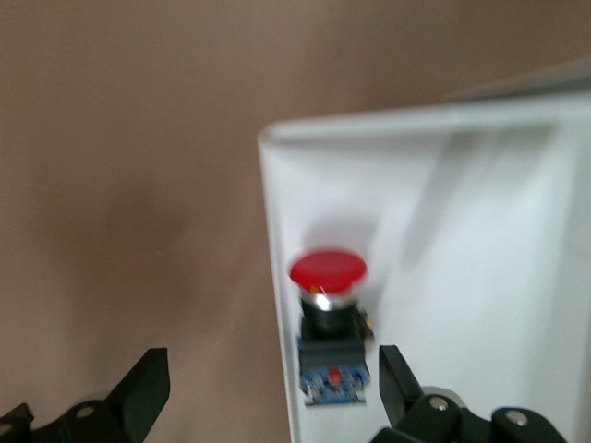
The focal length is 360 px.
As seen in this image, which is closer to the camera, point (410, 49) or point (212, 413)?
point (410, 49)

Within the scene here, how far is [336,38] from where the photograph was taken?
29.8 cm

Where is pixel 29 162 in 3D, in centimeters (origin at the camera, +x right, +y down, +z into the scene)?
(-24.7, -5.5, 32.5)

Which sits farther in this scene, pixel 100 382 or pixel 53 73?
pixel 100 382

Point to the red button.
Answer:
[327,314]

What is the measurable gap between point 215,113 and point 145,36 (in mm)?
83

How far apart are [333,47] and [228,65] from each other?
9.1cm

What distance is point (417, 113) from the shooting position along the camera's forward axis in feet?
1.021

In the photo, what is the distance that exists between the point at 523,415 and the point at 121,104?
34.3cm

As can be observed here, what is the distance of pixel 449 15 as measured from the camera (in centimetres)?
29.2

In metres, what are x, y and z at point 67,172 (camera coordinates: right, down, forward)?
(-0.213, -0.047, 0.328)

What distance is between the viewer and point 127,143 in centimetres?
32.1

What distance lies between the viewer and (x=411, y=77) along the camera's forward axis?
1.002ft

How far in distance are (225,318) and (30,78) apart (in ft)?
0.914

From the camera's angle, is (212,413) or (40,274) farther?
(212,413)

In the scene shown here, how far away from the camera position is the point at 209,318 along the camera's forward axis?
365 mm

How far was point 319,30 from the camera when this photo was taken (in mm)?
296

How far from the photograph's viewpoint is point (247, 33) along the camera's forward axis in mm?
297
